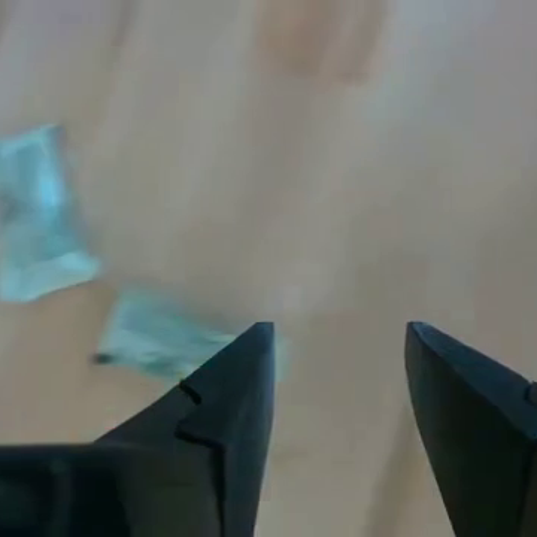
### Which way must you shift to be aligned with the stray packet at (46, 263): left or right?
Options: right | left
left

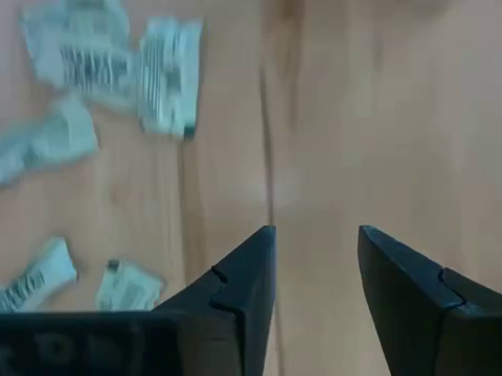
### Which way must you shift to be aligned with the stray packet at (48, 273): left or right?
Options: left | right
left

